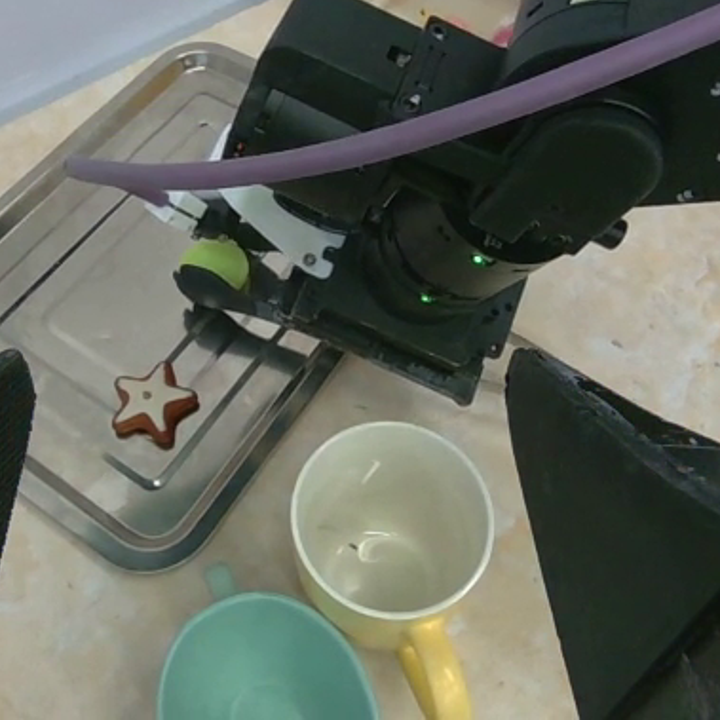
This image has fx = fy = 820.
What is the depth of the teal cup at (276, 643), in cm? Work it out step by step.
True size ≈ 7.3 cm
Edges: (173, 643), (346, 643)
Size in pixels = 346 - 173 = 173 px
Depth = focal length × true size / size in pixels = 820 × 7.3 / 173 = 34.6 cm
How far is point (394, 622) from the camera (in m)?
0.304
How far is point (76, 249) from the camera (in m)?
0.542
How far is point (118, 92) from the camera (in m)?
0.634
